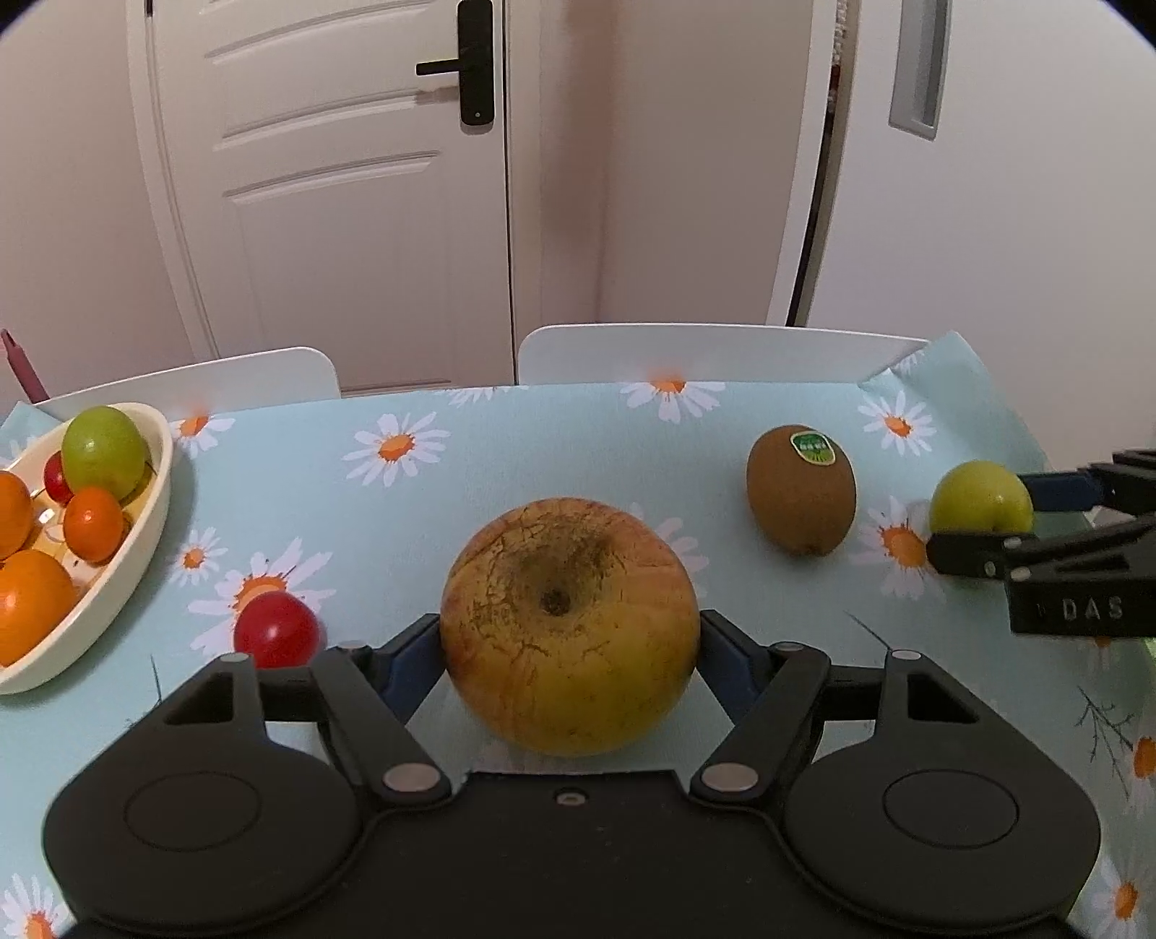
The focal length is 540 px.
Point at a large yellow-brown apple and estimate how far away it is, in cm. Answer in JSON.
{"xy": [569, 625], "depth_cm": 12.0}
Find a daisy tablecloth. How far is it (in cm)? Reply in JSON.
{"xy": [449, 506], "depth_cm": 23.0}
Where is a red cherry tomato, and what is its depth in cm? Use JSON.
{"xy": [277, 630], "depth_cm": 15.7}
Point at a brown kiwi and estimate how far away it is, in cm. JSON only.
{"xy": [800, 490], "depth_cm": 19.9}
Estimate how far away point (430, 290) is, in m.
1.09
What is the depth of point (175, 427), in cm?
26.8
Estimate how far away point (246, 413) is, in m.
0.28
